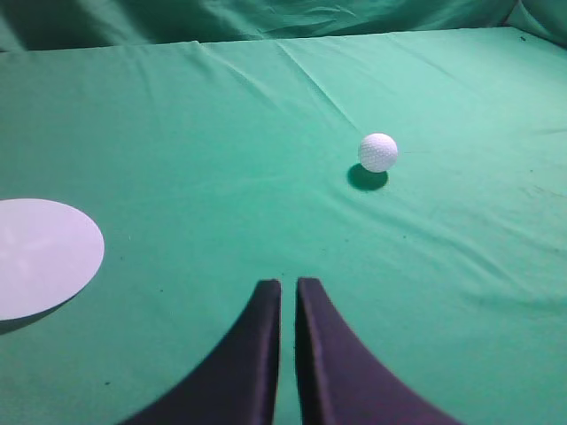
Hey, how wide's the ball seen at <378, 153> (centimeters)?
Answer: Looks like 3.9 cm.
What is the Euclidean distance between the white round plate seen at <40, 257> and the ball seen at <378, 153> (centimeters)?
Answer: About 30.4 cm apart.
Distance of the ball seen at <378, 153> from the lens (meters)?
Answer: That's 0.428 m.
